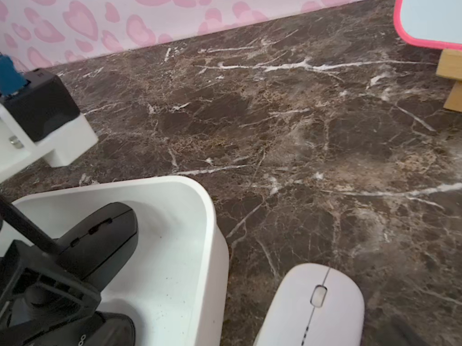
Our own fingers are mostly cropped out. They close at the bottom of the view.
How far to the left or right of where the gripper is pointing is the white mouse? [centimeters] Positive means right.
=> 3.3
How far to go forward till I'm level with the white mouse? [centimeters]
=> 5.4
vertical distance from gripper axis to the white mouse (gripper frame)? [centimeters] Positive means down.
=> 8.0
